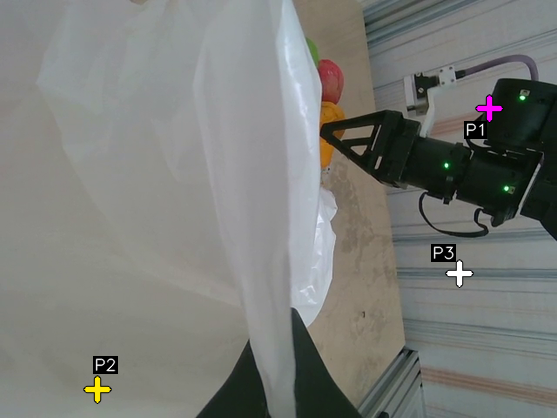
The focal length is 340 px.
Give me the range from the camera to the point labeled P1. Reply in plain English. Somewhere near 32.6 centimetres.
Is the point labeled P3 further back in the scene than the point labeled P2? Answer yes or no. Yes.
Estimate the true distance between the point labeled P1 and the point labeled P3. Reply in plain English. About 45.6 centimetres, straight-line.
